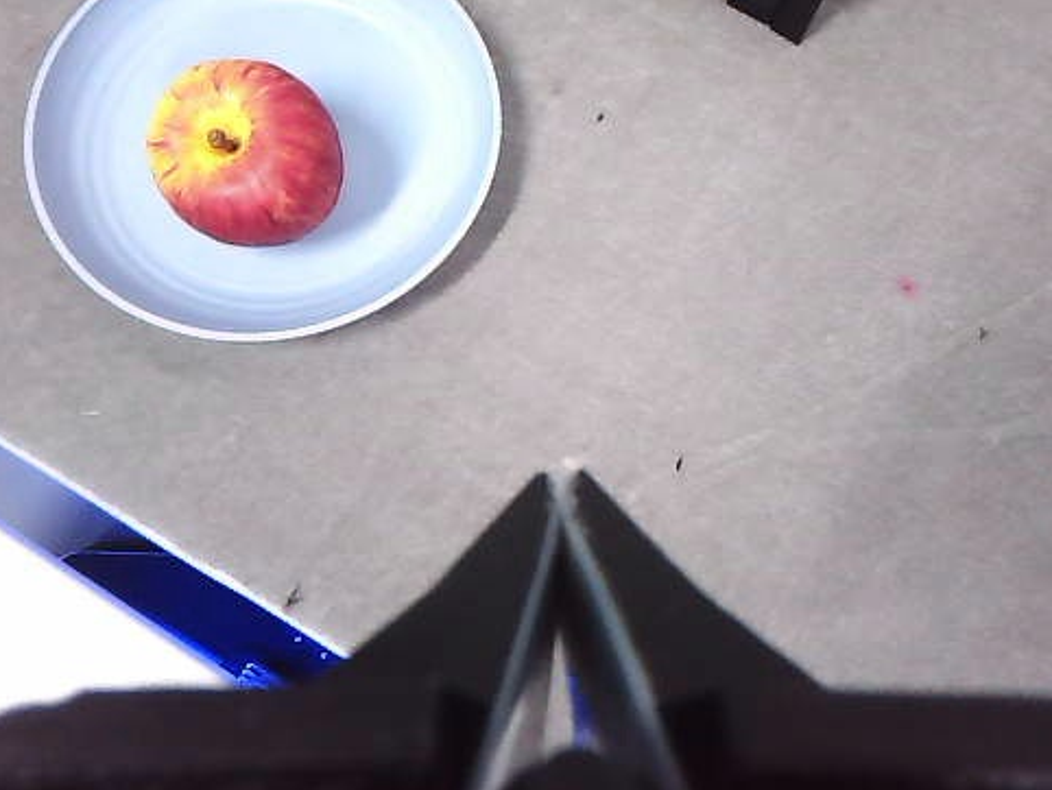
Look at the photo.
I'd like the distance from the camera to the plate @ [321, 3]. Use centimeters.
It's roughly 46.4cm from the lens.
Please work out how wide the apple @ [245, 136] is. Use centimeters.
Probably around 7.1cm.
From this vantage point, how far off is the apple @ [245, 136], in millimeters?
The apple @ [245, 136] sits about 372mm away.
